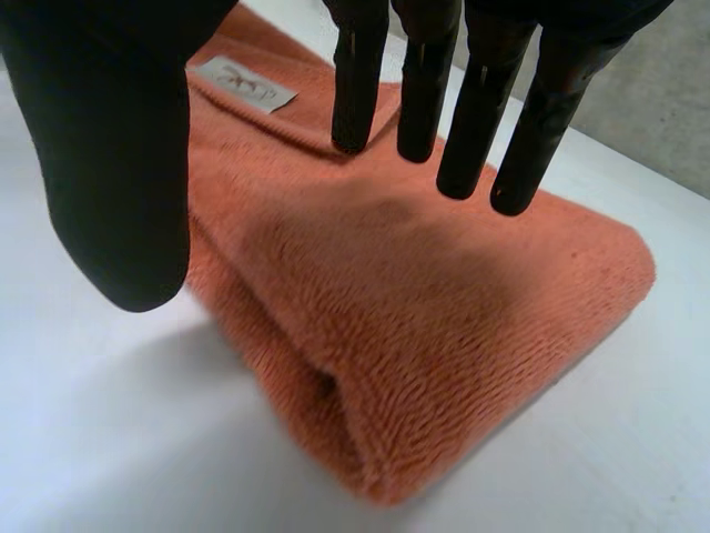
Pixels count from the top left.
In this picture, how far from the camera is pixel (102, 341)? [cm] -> 13 cm
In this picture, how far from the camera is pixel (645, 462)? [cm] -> 15 cm
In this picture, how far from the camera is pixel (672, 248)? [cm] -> 34 cm
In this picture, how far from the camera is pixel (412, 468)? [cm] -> 11 cm
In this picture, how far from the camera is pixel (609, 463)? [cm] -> 15 cm
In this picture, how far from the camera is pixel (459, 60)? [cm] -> 70 cm
